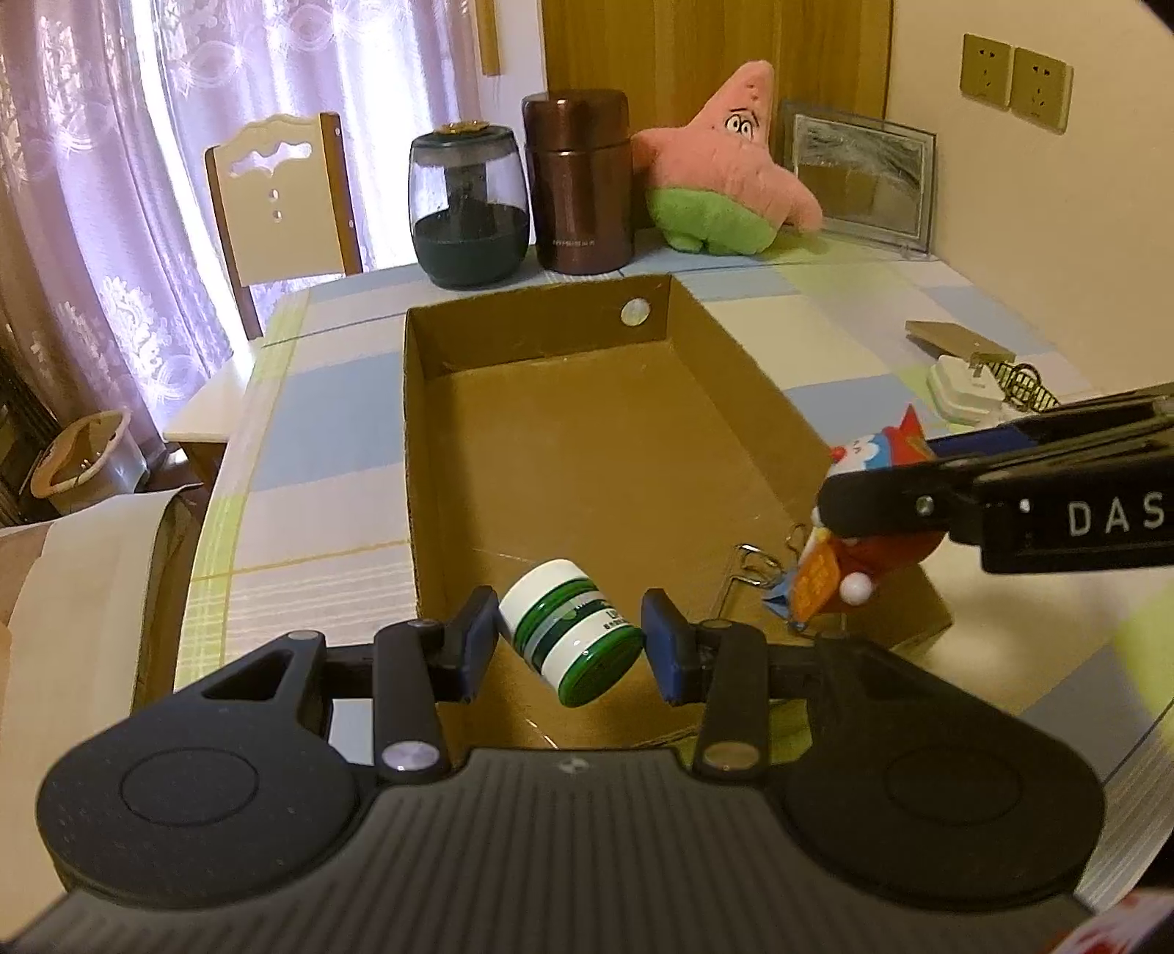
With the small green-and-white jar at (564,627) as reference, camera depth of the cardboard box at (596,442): farther.
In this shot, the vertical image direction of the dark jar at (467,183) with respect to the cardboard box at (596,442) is up.
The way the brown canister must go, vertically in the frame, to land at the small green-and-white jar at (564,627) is down.
